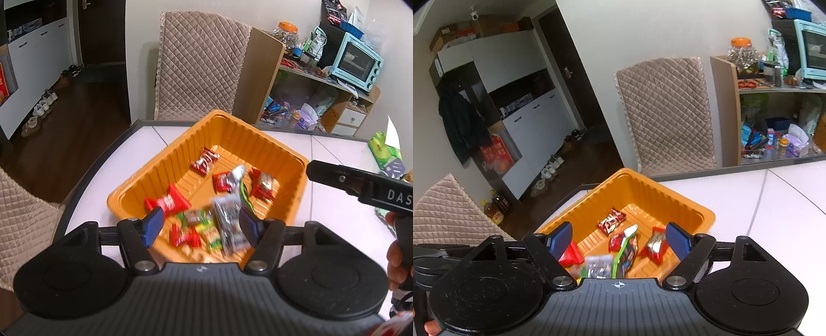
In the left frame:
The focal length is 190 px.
Q1. Is the distance from the camera to the quilted chair near (x=199, y=70) smaller than the distance from the camera to the red triangular pack near (x=168, y=200)?
[A] Yes
[B] No
A1. [B]

Q2. how far the blurred silver pack near (x=229, y=225) from the quilted chair near (x=199, y=70)
[A] 18.6 cm
[B] 39.6 cm
[C] 84.4 cm
A2. [C]

Q3. In this picture, how far from the camera is the blurred silver pack near (x=229, y=225)?
[A] 36.7 cm
[B] 77.5 cm
[C] 25.3 cm
[D] 53.3 cm
A3. [C]

Q4. What's the z-distance of the red-and-white bar near (x=205, y=162) from the camera?
[A] 67.8 cm
[B] 34.5 cm
[C] 17.5 cm
A4. [B]

Q5. Is the surface at (x=148, y=205) out past 20 cm from the camera?
[A] No
[B] Yes
A5. [B]

Q6. Could you estimate how far the surface at (x=223, y=68) is from the camera?
[A] 127.2 cm
[B] 88.8 cm
[C] 62.0 cm
A6. [B]

